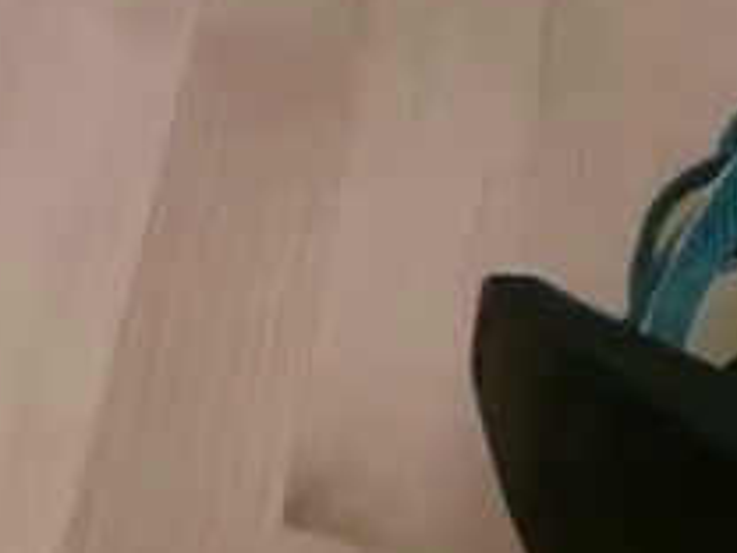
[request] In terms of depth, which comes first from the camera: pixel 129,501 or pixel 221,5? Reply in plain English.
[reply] The nearer one is pixel 129,501.
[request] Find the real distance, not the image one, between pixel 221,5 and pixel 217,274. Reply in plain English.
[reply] About 3.3 in apart.
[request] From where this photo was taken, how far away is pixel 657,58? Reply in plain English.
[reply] Looks like 13.1 in.
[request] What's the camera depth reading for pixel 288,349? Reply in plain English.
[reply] Maybe 11.2 in.
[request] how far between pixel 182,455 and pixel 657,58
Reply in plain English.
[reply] Roughly 6.7 in in a straight line.
